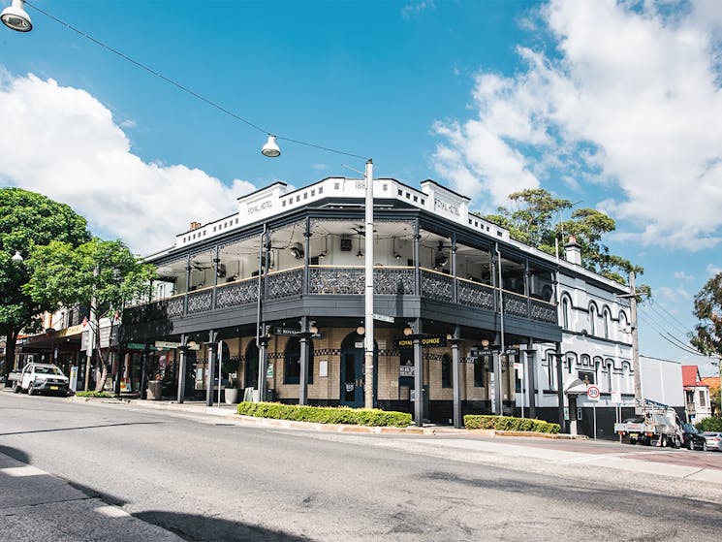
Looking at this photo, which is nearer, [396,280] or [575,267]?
[396,280]

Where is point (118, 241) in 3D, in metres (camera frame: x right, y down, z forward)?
(-11.74, -1.41, 29.38)

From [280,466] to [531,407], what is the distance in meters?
18.0

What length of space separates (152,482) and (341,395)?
16.3m

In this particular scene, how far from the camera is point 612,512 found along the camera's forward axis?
713 cm

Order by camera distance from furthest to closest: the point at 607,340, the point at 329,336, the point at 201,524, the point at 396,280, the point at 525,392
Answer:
the point at 607,340 > the point at 525,392 > the point at 329,336 > the point at 396,280 > the point at 201,524

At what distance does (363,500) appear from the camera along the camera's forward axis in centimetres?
716

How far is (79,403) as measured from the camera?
2498cm

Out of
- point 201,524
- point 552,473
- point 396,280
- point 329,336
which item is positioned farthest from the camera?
point 329,336

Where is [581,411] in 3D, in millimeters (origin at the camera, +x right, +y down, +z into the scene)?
(12301, 7823, 33750)

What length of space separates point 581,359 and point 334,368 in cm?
1702

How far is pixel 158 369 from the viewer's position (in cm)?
3616

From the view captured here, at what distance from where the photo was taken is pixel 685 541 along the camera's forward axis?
235 inches

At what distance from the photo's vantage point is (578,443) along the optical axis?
1855 centimetres

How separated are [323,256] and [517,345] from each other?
11.0 meters

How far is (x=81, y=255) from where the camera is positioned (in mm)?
29828

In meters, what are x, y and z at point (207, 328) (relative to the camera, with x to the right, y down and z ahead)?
(-6.18, 2.31, 24.45)

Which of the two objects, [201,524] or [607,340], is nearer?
[201,524]

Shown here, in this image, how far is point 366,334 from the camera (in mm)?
17953

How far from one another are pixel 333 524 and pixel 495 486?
326cm

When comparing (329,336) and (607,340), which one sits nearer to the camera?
(329,336)

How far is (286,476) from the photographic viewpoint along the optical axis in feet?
28.1

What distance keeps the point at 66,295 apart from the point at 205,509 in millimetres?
25382
